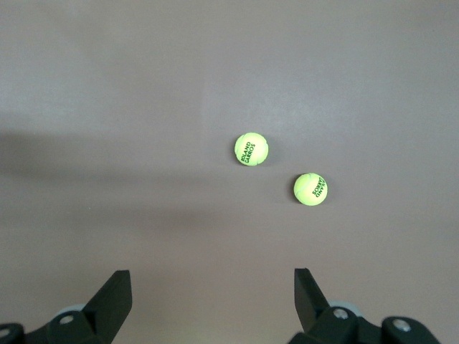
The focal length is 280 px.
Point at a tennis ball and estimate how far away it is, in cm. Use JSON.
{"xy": [251, 147], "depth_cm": 54.3}
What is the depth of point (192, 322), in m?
0.666
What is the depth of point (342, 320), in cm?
10.0
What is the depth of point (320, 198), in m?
0.556
